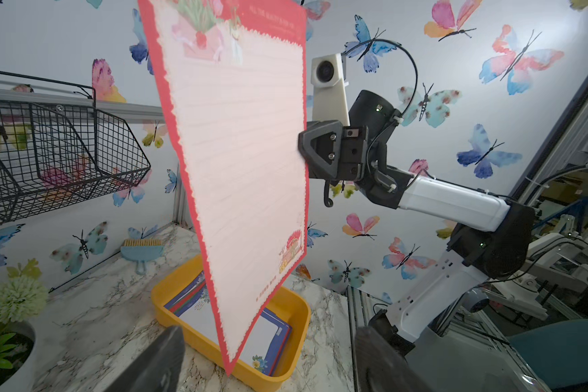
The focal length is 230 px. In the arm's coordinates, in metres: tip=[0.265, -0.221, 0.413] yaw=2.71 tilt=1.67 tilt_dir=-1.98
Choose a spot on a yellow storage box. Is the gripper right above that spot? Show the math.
Yellow storage box: at (270, 384)
Spot straight below the gripper: below the picture
Error right in the picture ≈ 0.085 m
Error up in the picture ≈ 0.213 m
Picture right, in the arm's axes = (cos(yaw), sin(yaw)) = (cos(2.71), sin(2.71)) = (-0.908, 0.418)
Picture up, in the arm's axes = (-sin(yaw), cos(yaw)) = (-0.418, -0.908)
Move = error right × picture right + error up × picture up = 0.085 × (-0.908, 0.418) + 0.213 × (-0.418, -0.908) = (-0.166, -0.158) m
New position = tip + move = (0.265, -0.221) + (-0.166, -0.158) = (0.099, -0.379) m
Distance to move = √((-0.166)² + (-0.158)²) = 0.229 m
Lined up (within 0.02 m)? 0.229 ≥ 0.02, so no
